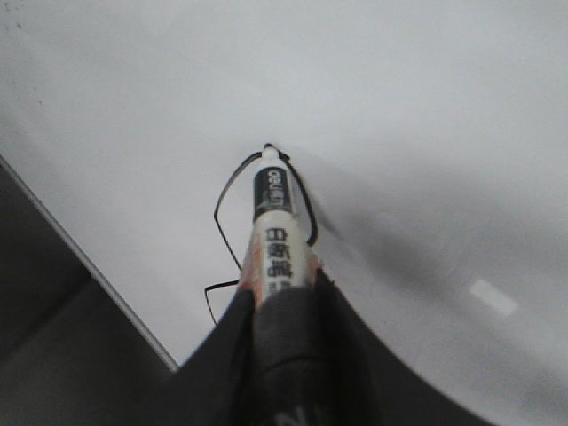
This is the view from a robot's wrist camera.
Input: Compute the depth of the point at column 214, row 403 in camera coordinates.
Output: 66mm.
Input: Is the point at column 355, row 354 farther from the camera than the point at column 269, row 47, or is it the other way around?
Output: The point at column 269, row 47.
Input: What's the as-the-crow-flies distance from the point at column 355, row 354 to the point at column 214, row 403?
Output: 27mm.
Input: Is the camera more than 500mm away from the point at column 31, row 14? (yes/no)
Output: No.
